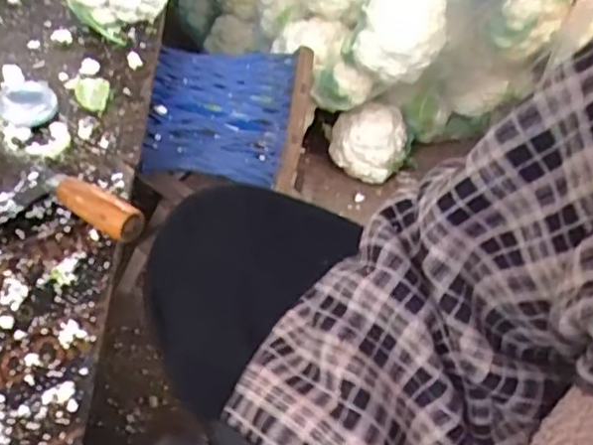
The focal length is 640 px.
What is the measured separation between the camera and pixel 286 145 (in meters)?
0.88

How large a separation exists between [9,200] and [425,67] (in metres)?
0.71

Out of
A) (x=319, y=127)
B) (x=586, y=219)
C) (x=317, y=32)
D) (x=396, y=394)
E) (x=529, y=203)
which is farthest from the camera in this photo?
(x=319, y=127)

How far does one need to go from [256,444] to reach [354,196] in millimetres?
951

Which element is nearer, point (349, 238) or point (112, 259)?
point (349, 238)

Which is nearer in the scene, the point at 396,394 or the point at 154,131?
the point at 396,394

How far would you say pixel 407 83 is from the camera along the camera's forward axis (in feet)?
3.67

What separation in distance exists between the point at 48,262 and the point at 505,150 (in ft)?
1.39

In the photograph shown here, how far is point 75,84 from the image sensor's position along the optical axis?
0.79 m

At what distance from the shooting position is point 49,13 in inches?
37.84

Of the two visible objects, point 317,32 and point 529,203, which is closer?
point 529,203

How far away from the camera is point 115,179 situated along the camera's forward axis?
64.3 cm

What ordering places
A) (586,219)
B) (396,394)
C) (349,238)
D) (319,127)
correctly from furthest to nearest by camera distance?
(319,127), (349,238), (396,394), (586,219)

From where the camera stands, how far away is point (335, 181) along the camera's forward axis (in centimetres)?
128.7

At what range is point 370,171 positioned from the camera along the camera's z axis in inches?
49.03

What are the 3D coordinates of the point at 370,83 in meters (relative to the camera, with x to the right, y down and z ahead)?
(0.127, -0.240, 1.115)

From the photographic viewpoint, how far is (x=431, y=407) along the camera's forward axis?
312mm

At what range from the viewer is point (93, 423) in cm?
85.9

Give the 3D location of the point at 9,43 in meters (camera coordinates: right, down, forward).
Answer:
(-0.404, -0.252, 0.884)

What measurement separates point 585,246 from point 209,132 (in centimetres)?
75.1

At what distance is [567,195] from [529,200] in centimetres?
2.0

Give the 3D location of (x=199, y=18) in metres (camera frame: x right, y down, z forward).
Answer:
(-0.271, -0.567, 1.771)

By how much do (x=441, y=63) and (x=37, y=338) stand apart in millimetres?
860
